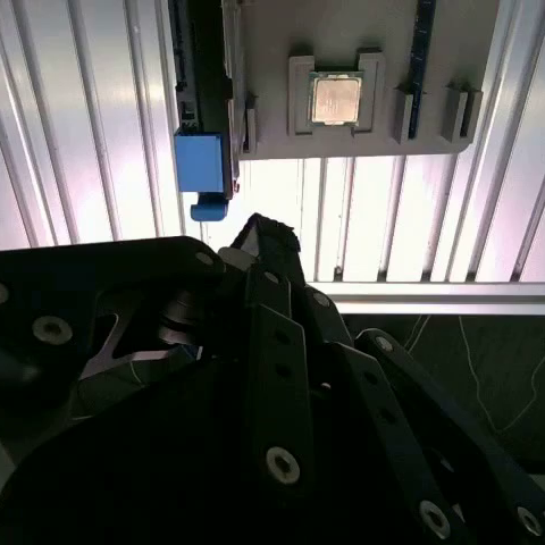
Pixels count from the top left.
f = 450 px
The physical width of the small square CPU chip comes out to 0.035m.
